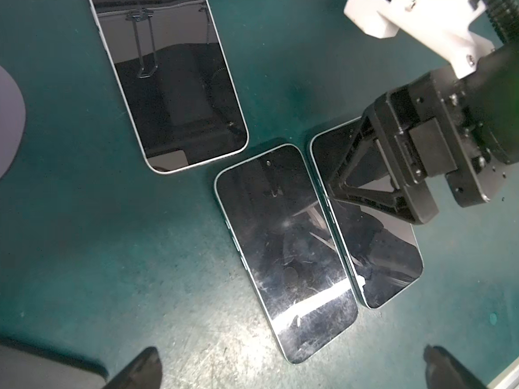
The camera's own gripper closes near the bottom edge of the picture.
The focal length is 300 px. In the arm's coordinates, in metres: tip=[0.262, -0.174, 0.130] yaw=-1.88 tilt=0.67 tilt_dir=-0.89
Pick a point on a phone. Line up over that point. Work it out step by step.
Phone: pixel (266, 194)
Spot straight below the gripper: (219, 290)
Gap right in the picture ~ 0.032 m
Gap up in the picture ~ 0.064 m
Picture right, in the arm's axes = (cos(yaw), sin(yaw)) = (cos(-1.88), sin(-1.88)) = (-0.304, -0.953)
Picture up, in the arm's axes = (-sin(yaw), cos(yaw)) = (0.953, -0.304)
Move = gap right * picture right + gap up * picture up = 0.032 * (-0.304, -0.953) + 0.064 * (0.953, -0.304) = (0.051, -0.050) m
Goal = tip + move = (0.262, -0.174) + (0.051, -0.050) = (0.313, -0.224) m
Length of the move = sqrt(0.051**2 + (-0.050)**2) = 0.071 m
Lined up before moving (within 0.02 m)? 0.071 >= 0.02, so no
